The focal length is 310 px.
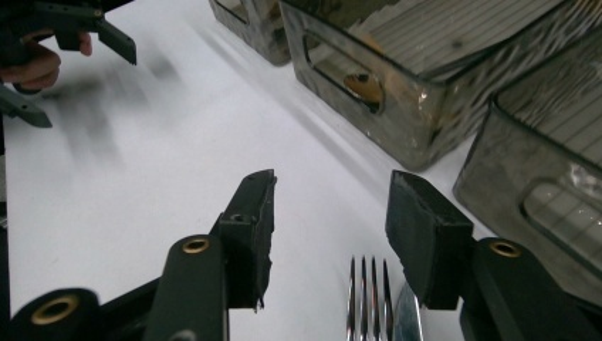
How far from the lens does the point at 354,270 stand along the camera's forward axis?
6.86 inches

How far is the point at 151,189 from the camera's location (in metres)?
0.240

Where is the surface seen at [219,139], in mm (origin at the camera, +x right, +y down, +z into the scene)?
(-67, -26, 257)

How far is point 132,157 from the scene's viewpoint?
10.43 inches

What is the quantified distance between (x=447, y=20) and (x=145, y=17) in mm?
381

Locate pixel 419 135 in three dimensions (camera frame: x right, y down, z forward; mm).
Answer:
(69, -21, 178)

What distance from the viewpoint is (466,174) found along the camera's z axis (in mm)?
167

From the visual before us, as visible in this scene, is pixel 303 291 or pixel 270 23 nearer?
pixel 303 291

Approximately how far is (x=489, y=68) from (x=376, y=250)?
11.4cm

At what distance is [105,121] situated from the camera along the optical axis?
301 millimetres

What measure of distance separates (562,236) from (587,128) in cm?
8.5

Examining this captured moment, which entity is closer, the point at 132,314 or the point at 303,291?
the point at 132,314

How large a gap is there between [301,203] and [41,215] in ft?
0.697

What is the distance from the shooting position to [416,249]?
3.12 inches

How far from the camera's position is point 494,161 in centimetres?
14.3

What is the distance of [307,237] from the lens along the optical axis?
193 millimetres

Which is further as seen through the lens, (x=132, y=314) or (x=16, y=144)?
(x=16, y=144)
